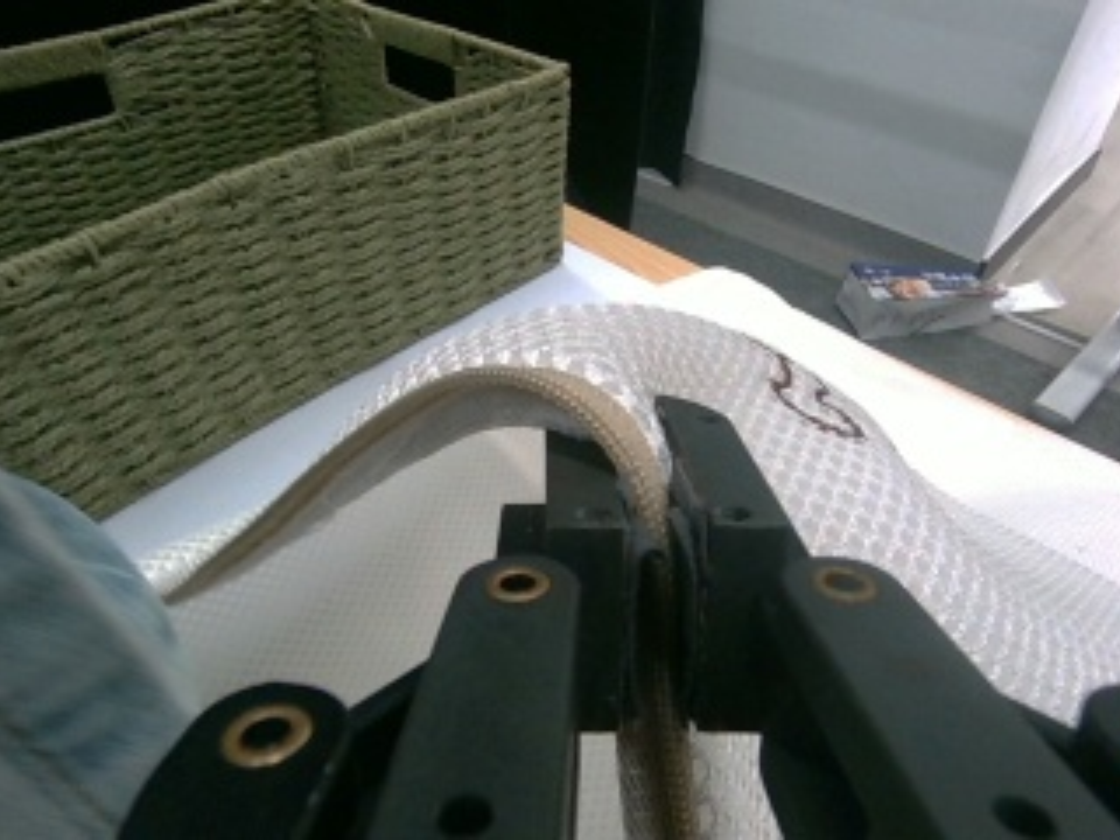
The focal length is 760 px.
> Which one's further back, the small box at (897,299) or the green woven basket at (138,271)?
The small box is further away.
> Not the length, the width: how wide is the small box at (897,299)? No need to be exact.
Looks like 13 cm.
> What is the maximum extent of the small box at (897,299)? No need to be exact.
around 30 cm
